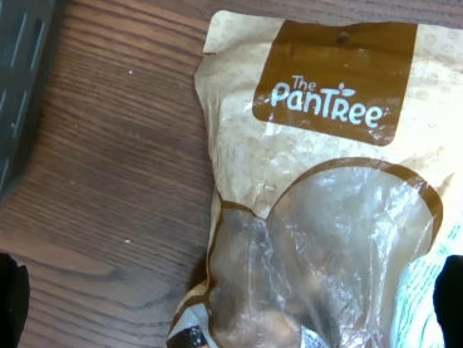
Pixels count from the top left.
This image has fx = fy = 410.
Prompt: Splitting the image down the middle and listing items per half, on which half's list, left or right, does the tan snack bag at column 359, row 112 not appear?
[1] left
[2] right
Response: [1]

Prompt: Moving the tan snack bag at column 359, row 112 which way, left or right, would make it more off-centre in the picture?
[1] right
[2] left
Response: [1]

